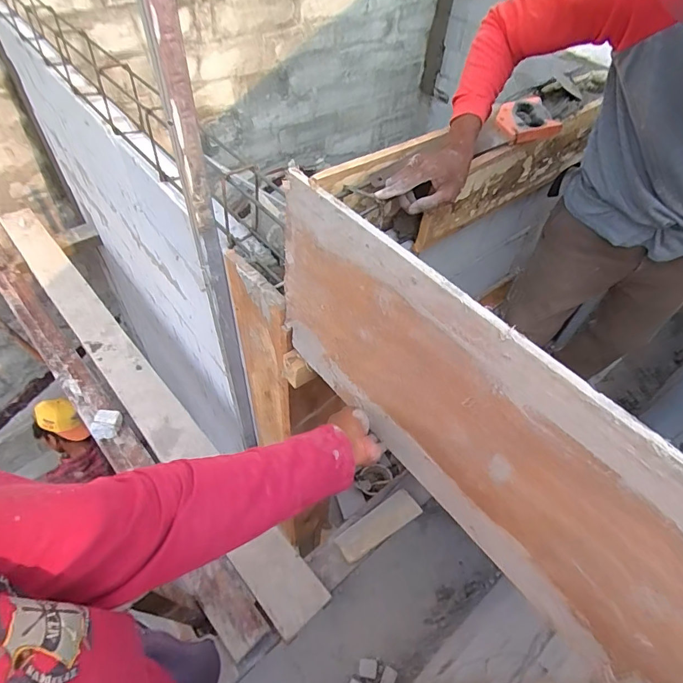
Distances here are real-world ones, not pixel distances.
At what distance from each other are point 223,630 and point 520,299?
1.21m

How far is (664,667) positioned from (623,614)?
0.06 metres

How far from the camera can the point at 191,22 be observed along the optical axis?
2.18m

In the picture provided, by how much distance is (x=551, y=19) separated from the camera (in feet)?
2.19

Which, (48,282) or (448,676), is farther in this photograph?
(448,676)

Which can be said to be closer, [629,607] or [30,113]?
[629,607]

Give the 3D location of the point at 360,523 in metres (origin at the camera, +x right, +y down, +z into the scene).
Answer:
(0.060, 0.564, 1.340)

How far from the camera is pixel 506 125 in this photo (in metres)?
0.85

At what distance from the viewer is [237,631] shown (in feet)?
3.72

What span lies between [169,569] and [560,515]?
36.8cm

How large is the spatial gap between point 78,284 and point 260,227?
1419 mm

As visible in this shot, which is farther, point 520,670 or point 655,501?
point 520,670

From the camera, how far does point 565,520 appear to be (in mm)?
424

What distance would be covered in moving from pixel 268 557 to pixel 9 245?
6.456 ft

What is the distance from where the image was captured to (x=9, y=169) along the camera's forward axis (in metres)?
2.06

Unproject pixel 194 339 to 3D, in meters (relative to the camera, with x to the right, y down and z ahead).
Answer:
(-0.529, -0.009, 1.552)

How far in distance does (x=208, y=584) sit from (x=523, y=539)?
3.280ft

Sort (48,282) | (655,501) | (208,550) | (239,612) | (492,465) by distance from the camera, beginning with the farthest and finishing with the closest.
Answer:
(48,282)
(239,612)
(492,465)
(208,550)
(655,501)

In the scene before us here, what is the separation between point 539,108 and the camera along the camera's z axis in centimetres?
88.5

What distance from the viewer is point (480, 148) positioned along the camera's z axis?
81.5 cm

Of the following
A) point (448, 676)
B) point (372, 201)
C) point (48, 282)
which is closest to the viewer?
point (372, 201)

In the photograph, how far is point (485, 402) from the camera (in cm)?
44.0

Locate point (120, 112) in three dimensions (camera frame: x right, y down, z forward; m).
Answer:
(-0.570, -0.592, 1.108)
